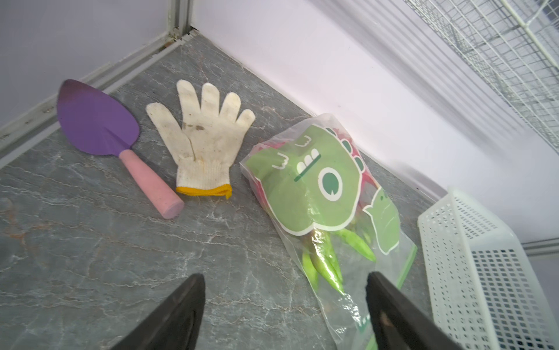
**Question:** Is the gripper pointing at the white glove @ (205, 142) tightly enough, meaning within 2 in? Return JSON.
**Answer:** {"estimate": false}

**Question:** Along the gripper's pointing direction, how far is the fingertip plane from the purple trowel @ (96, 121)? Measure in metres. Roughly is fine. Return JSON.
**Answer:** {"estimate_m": 0.19}

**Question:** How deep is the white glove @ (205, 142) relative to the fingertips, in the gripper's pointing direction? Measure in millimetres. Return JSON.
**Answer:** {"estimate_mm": 237}

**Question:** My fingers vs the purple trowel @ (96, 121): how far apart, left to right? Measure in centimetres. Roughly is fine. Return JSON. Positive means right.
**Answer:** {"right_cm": -24}

